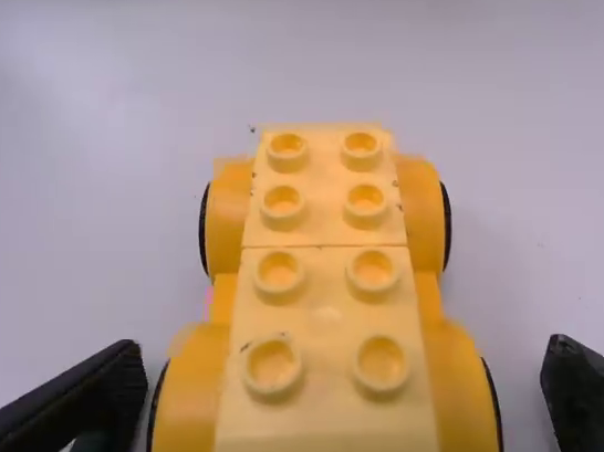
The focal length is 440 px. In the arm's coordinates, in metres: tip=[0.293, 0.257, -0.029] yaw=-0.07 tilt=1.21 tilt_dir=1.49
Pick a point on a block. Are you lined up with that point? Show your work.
Block: at (323, 385)
Spot straight below the gripper: (341, 361)
Error right in the picture ≈ -0.003 m
Error up in the picture ≈ -0.014 m
Picture right, in the arm's axes = (cos(yaw), sin(yaw)) = (cos(-0.07), sin(-0.07)) = (0.998, -0.070)
Picture up, in the arm's axes = (-sin(yaw), cos(yaw)) = (0.070, 0.998)
Move = error right × picture right + error up × picture up = -0.003 × (0.998, -0.070) + (-0.014) × (0.070, 0.998) = (-0.004, -0.014) m
New position = tip + move = (0.293, 0.257) + (-0.004, -0.014) = (0.289, 0.243) m
Length of the move = √((-0.004)² + (-0.014)²) = 0.015 m
Lined up (within 0.02 m)? 0.015 < 0.02, so yes
